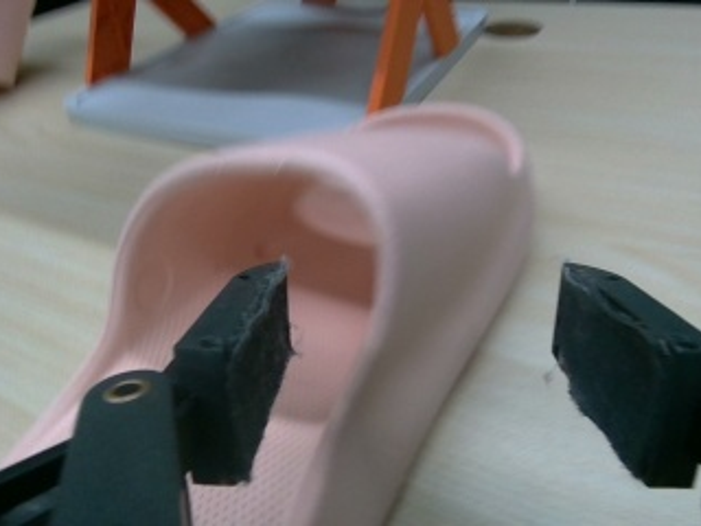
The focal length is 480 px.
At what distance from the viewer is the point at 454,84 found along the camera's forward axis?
322mm

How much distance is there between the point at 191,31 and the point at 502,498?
0.44 meters

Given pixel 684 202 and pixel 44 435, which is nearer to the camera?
pixel 44 435

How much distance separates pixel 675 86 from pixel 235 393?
0.33 metres

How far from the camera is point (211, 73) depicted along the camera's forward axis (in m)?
0.36

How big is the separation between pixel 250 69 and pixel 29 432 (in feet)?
0.93

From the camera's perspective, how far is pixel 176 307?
18.2 centimetres

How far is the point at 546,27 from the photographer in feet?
1.26

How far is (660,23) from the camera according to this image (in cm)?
36.3

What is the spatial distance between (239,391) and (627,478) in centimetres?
11.3

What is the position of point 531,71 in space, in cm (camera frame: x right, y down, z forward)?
(12.7, -13.4, 32.4)

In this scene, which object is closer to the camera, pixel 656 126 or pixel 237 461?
pixel 237 461

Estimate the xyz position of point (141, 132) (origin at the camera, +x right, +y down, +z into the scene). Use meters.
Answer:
(-0.134, -0.084, 0.313)

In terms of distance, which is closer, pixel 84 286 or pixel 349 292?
pixel 349 292

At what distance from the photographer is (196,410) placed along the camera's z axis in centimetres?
6.7

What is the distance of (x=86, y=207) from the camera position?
0.26 metres

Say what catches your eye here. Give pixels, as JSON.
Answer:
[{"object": "slipper", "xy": [377, 286]}]

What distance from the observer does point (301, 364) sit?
0.537 feet
